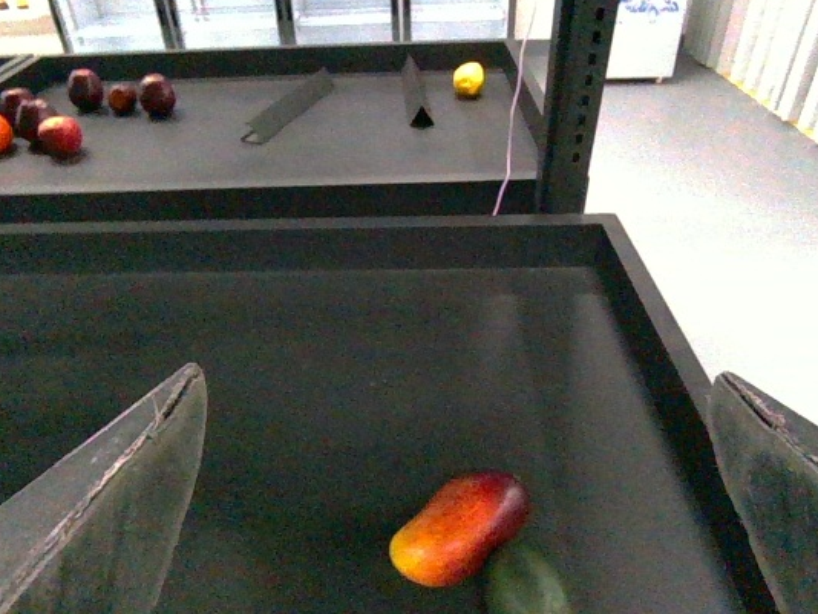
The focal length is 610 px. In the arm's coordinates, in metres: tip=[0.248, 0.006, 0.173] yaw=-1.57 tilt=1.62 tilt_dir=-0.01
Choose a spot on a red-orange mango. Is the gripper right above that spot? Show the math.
Red-orange mango: at (460, 530)
Where the gripper would land: below the image
Error right in the image ≈ 0.023 m
Error up in the image ≈ 0.238 m
Image right, in the arm's axes = (cos(yaw), sin(yaw)) = (cos(-1.57), sin(-1.57)) = (0.001, -1.000)
Image up, in the arm's axes = (-sin(yaw), cos(yaw)) = (1.000, 0.001)
Move = error right × image right + error up × image up = 0.023 × (0.001, -1.000) + 0.238 × (1.000, 0.001) = (0.238, -0.023) m
Target = tip + move = (0.248, 0.006) + (0.238, -0.023) = (0.486, -0.017) m
Distance to move = √(0.238² + (-0.023)²) = 0.239 m
Lined up (within 0.02 m)? 0.239 ≥ 0.02, so no
